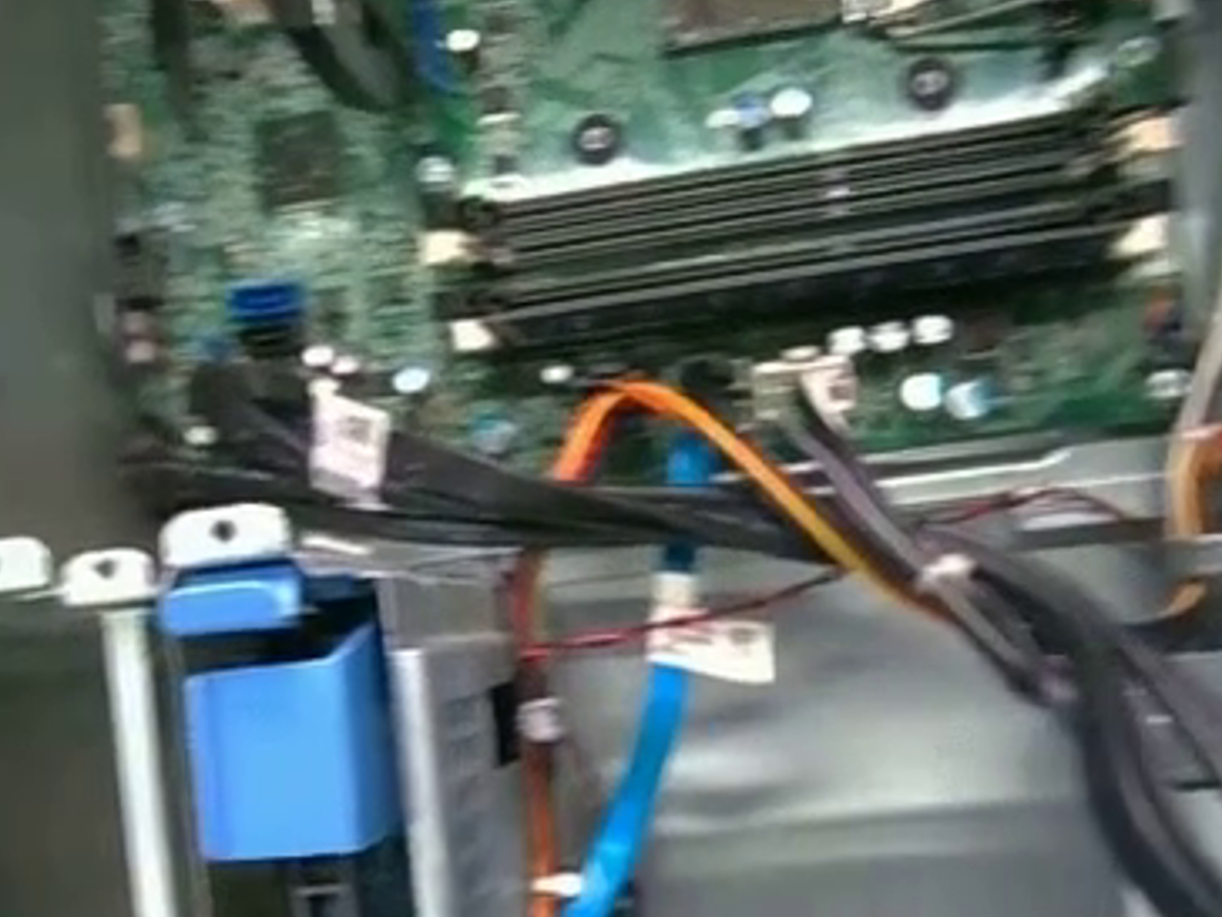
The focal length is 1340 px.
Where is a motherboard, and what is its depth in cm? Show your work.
Location: (495, 122)
Opposite edges: (112, 151), (1169, 151)
Span in pixels = 1169 - 112 = 1057 px
Actual span ≈ 24.3 cm
Distance = focal length * actual span / span in pixels = 1340 * 24.3 / 1057 = 30.8 cm
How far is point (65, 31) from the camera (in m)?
0.313
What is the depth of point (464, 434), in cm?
31.6
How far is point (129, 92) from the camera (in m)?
0.328
